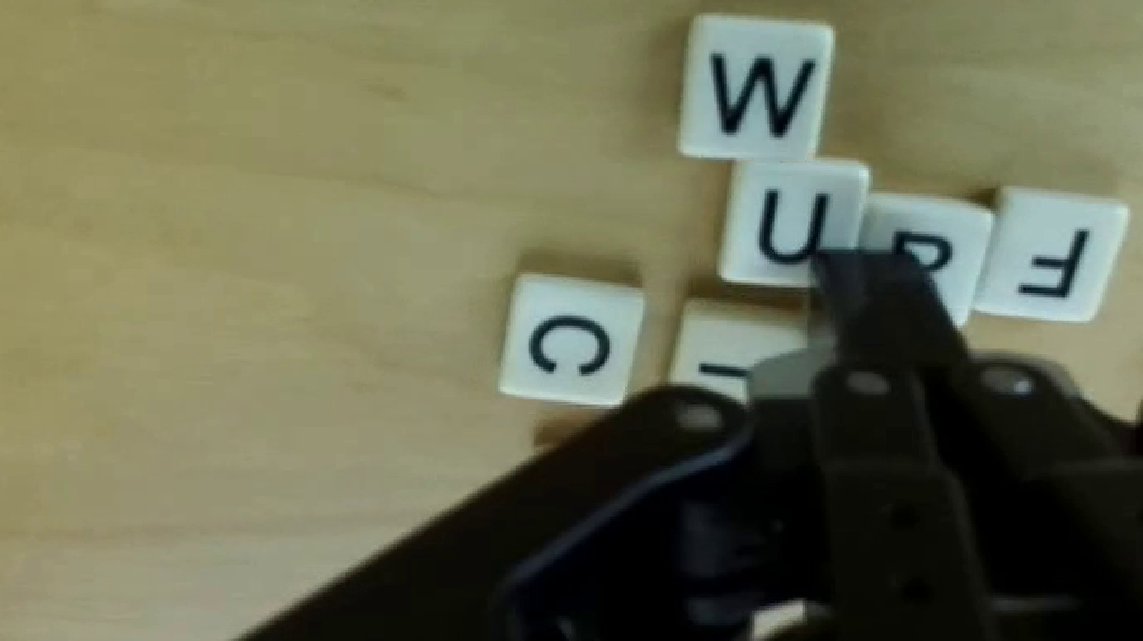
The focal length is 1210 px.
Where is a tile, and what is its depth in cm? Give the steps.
Location: (754, 58)
Endpoints: (685, 84), (825, 95)
Size in pixels = √((825 - 685)² + (95 - 84)²) = 140 px
Actual size ≈ 1.8 cm
Distance = focal length × actual size / size in pixels = 1210 × 1.8 / 140 = 15.6 cm
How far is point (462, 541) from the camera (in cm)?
10.1
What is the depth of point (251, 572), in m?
0.189
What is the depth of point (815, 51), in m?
0.155
